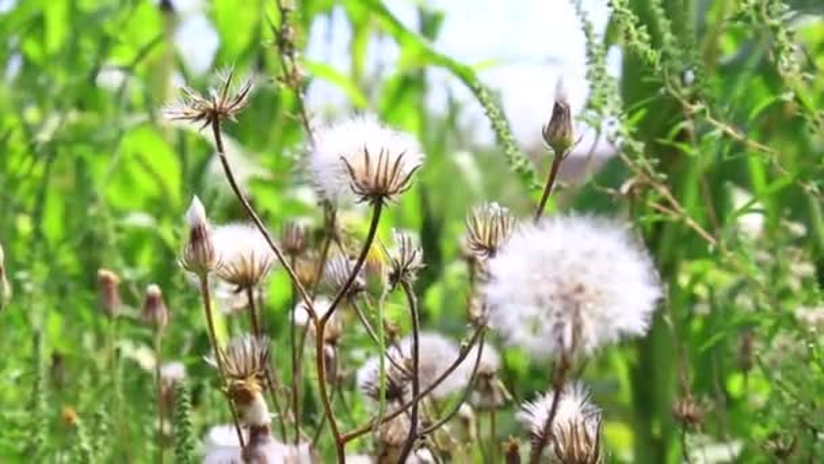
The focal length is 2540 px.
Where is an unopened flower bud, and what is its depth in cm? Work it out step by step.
Location: (198, 242)
Opposite edges: (195, 197), (201, 276)
Size in pixels = sqrt((201 - 195)**2 + (276 - 197)**2) = 79 px
True size ~ 1.7 cm
Depth = focal length * true size / size in pixels = 2540 * 1.7 / 79 = 54.7 cm
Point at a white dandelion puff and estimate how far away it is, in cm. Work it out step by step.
Location: (571, 286)
Opposite edges: (481, 295), (656, 277)
Size in pixels = sqrt((656 - 481)**2 + (295 - 277)**2) = 176 px
True size ~ 3.4 cm
Depth = focal length * true size / size in pixels = 2540 * 3.4 / 176 = 49.1 cm
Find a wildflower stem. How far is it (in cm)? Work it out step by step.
Location: (258, 217)
Opposite edges: (212, 121), (313, 318)
Size in pixels = sqrt((313 - 212)**2 + (318 - 121)**2) = 221 px
True size ~ 4.7 cm
Depth = focal length * true size / size in pixels = 2540 * 4.7 / 221 = 54.0 cm
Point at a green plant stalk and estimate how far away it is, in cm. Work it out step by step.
Location: (217, 352)
Opposite edges: (201, 274), (241, 448)
Size in pixels = sqrt((241 - 201)**2 + (448 - 274)**2) = 179 px
True size ~ 3.9 cm
Depth = focal length * true size / size in pixels = 2540 * 3.9 / 179 = 55.3 cm
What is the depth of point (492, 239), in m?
0.54
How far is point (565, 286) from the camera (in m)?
0.49
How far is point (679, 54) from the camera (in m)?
0.66
